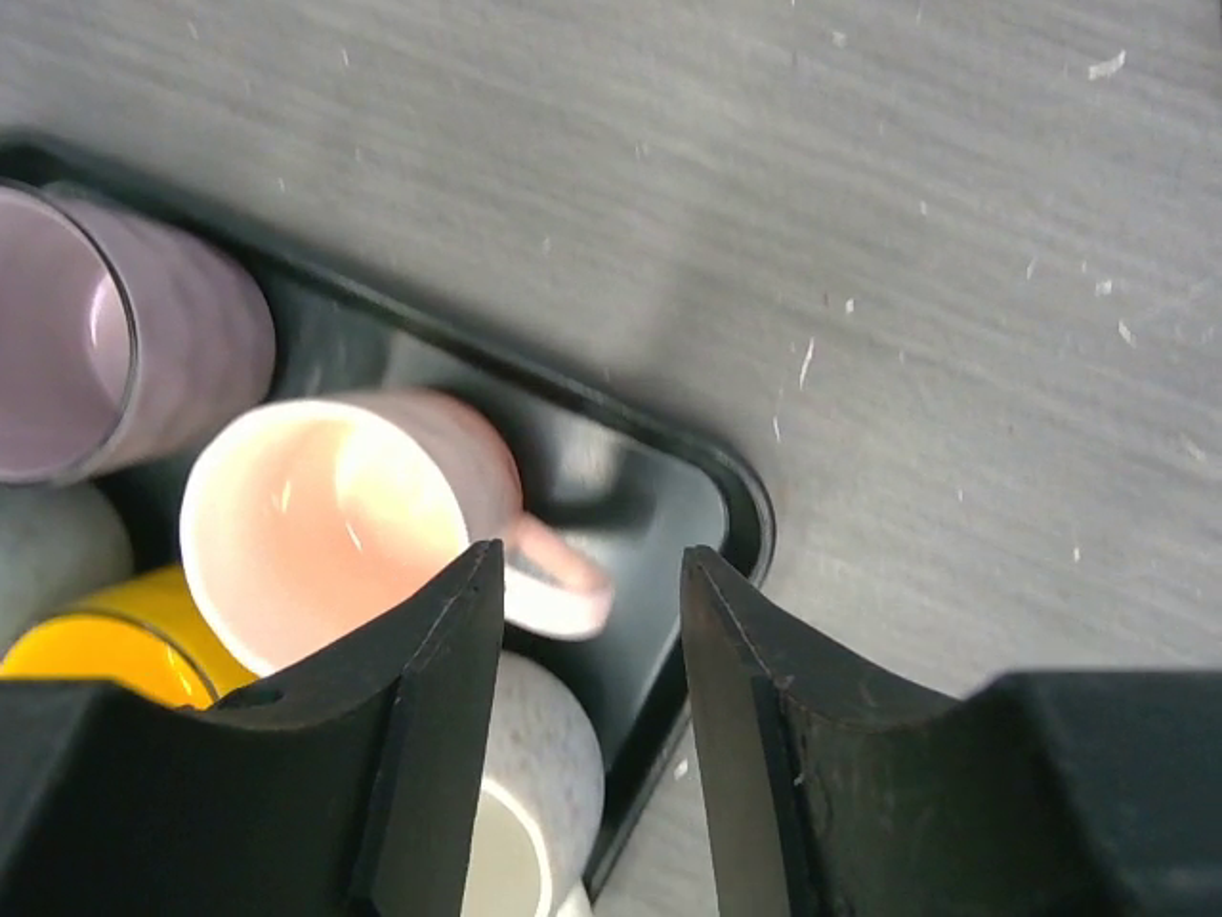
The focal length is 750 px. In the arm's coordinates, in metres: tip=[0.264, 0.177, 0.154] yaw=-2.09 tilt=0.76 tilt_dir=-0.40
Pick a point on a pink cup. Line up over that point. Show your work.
Pink cup: pixel (325, 505)
Going straight down, the gripper lands at: (638, 470)
Gap right in the picture ≈ -0.102 m
Gap up in the picture ≈ -0.007 m
Picture right, in the arm's axes = (cos(yaw), sin(yaw)) = (cos(-2.09), sin(-2.09)) = (-0.496, -0.868)
Picture up, in the arm's axes = (-sin(yaw), cos(yaw)) = (0.868, -0.496)
Move = gap right × picture right + gap up × picture up = -0.102 × (-0.496, -0.868) + (-0.007) × (0.868, -0.496) = (0.045, 0.092) m
New position = tip + move = (0.264, 0.177) + (0.045, 0.092) = (0.309, 0.269) m
Length of the move = √(0.045² + 0.092²) = 0.102 m
Already lined up (within 0.02 m)? 0.102 ≥ 0.02, so no
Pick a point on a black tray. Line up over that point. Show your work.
Black tray: pixel (638, 488)
Going straight down, the gripper lands at: (638, 470)
Gap right in the picture ≈ 0.000 m
Gap up in the picture ≈ -0.007 m
Picture right, in the arm's axes = (cos(yaw), sin(yaw)) = (cos(-2.09), sin(-2.09)) = (-0.496, -0.868)
Picture up, in the arm's axes = (-sin(yaw), cos(yaw)) = (0.868, -0.496)
Move = gap right × picture right + gap up × picture up = 0.000 × (-0.496, -0.868) + (-0.007) × (0.868, -0.496) = (-0.006, 0.003) m
New position = tip + move = (0.264, 0.177) + (-0.006, 0.003) = (0.258, 0.180) m
Length of the move = √((-0.006)² + 0.003²) = 0.007 m
Already lined up (within 0.02 m)? 0.007 < 0.02, so yes
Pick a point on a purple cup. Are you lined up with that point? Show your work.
Purple cup: pixel (138, 335)
Going straight down, the gripper lands at: (638, 470)
Gap right in the picture ≈ -0.141 m
Gap up in the picture ≈ 0.049 m
Picture right, in the arm's axes = (cos(yaw), sin(yaw)) = (cos(-2.09), sin(-2.09)) = (-0.496, -0.868)
Picture up, in the arm's axes = (-sin(yaw), cos(yaw)) = (0.868, -0.496)
Move = gap right × picture right + gap up × picture up = -0.141 × (-0.496, -0.868) + 0.049 × (0.868, -0.496) = (0.112, 0.098) m
New position = tip + move = (0.264, 0.177) + (0.112, 0.098) = (0.376, 0.275) m
Length of the move = √(0.112² + 0.098²) = 0.149 m
Lined up (within 0.02 m)? 0.149 ≥ 0.02, so no
